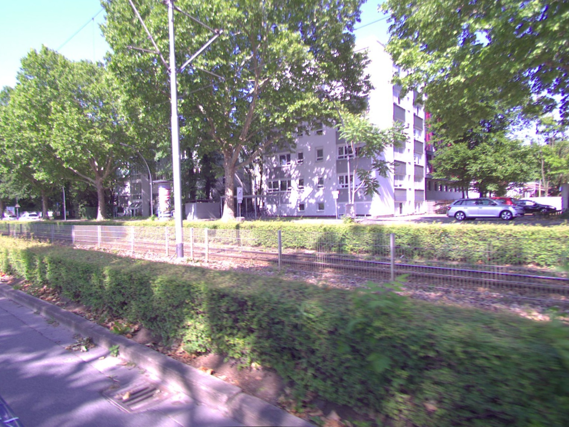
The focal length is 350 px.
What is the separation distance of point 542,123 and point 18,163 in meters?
70.6

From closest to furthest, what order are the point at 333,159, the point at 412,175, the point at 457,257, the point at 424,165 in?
the point at 457,257, the point at 333,159, the point at 412,175, the point at 424,165

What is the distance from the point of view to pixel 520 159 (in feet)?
128

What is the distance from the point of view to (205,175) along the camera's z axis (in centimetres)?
3895

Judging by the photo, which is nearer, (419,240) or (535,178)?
(419,240)

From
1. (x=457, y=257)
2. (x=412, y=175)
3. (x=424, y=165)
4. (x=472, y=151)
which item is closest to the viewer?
(x=457, y=257)

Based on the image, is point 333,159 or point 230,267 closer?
point 230,267

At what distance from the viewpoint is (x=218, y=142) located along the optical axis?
30.2 m

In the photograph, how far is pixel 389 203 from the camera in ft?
121

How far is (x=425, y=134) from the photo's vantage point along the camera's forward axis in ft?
139

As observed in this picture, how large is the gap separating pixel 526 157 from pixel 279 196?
25449 mm

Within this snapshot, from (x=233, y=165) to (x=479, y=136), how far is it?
2864cm

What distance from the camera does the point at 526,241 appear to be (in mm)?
7762

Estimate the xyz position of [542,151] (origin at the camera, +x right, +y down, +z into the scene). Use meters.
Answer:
(28.79, -6.75, 41.47)

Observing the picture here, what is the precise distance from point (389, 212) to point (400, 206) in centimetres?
381

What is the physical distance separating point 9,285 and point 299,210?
1344 inches

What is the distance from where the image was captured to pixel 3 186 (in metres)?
67.8

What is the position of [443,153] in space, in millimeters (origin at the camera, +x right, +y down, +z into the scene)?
(17519, -6419, 40225)

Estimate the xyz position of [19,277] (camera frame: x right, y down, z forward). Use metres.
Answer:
(-5.60, 1.31, 7.19)

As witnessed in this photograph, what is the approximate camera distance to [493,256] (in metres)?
8.13

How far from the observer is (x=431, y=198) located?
5014cm

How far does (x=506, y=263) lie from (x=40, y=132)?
46.1 metres
